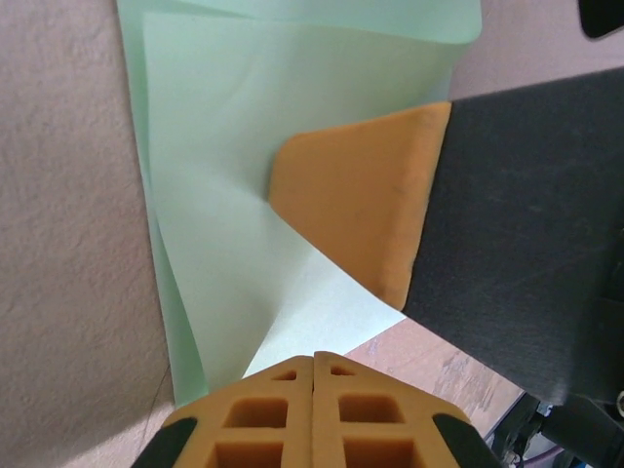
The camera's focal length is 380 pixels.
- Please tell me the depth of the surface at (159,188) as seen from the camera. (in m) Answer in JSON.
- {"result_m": 0.073}
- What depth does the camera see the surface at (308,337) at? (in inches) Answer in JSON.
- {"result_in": 4.6}
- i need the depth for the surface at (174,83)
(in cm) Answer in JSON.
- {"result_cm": 6.9}
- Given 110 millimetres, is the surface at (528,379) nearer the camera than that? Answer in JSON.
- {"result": true}
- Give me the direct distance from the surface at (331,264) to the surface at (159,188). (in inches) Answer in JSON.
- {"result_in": 2.2}
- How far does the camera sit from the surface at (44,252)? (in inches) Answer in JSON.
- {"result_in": 2.5}
